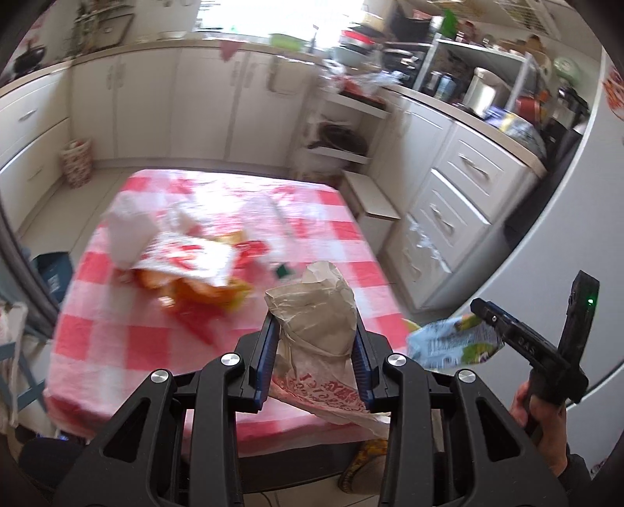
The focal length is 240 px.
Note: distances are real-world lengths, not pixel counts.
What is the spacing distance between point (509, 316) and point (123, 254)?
41.9 centimetres

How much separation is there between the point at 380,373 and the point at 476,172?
2.611 feet

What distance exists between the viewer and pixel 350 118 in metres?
1.20

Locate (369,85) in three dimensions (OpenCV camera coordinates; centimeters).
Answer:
(28.9, -82.0, 94.4)

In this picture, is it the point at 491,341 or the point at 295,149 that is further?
the point at 295,149

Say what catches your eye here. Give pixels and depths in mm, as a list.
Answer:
- crumpled plastic bag [318,332]: 100 mm
- table [117,339]: 194 mm
- white paper bag [129,230]: 205 mm

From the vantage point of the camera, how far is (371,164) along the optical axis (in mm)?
1197

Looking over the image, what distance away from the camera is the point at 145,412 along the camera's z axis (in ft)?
0.15

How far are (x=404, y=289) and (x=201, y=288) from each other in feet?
2.94

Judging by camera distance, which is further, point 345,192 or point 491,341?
point 345,192

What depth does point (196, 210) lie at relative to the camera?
39.1 cm

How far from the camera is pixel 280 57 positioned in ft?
2.71

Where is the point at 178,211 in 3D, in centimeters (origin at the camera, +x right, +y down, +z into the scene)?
(-21.8, -6.9, 35.1)

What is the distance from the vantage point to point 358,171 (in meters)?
1.26

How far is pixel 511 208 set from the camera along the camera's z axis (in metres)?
0.53

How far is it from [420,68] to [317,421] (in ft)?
5.09

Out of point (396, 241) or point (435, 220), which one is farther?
point (396, 241)

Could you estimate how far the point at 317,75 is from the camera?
94.0cm
